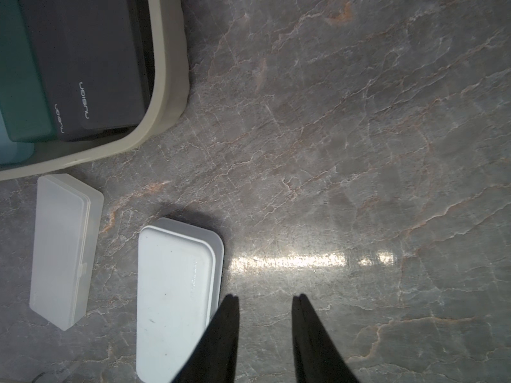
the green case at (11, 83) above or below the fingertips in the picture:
above
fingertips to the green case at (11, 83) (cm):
left: 26.0, up: 7.8 and forward: 17.5
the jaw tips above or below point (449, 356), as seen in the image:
above
